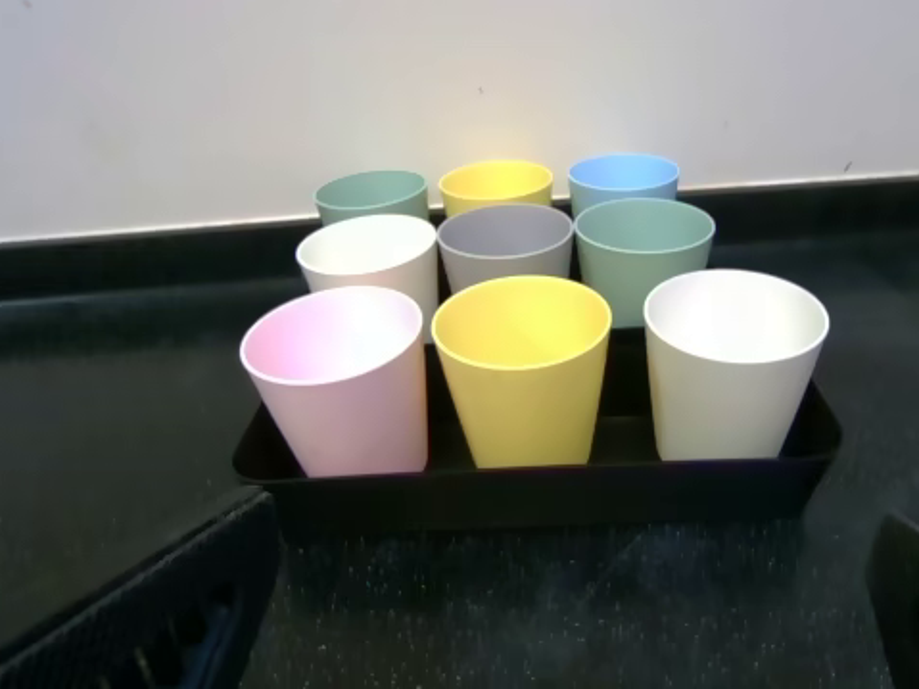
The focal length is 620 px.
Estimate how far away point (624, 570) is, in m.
0.255
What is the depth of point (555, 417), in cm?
25.3
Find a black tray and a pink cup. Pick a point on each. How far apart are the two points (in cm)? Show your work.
Black tray: at (628, 488), depth ≈ 26.0 cm
Pink cup: at (330, 352), depth ≈ 29.1 cm
Offset across the image ≈ 14.6 cm
Depth offset = 29.1 − 26.0 = 3.1 cm
Total distance = √(offset across the image² + depth offset²) = √(14.6² + 3.1²) = 14.9 cm
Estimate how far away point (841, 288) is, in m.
0.442
